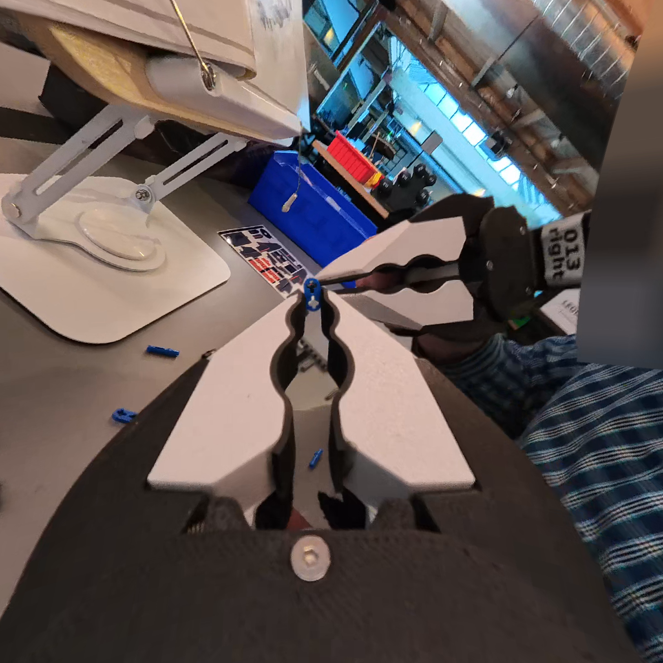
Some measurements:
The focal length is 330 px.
The surface at column 289, row 344 from the surface at column 22, row 528, distance?
15.6 cm.

Between the surface at column 275, row 331 and the surface at column 183, row 432, what's the distance?
4.4 cm.

I'd like the distance from the camera to the surface at column 198, row 287.
33.4 cm.

whats closer to the camera the surface at column 3, row 65 or the surface at column 289, row 344
The surface at column 289, row 344.

What depth would a depth sensor at the camera report for the surface at column 275, row 331?
10.6 cm.

9.4 cm: is the surface at column 22, row 528 farther than that from the camera?
Yes.

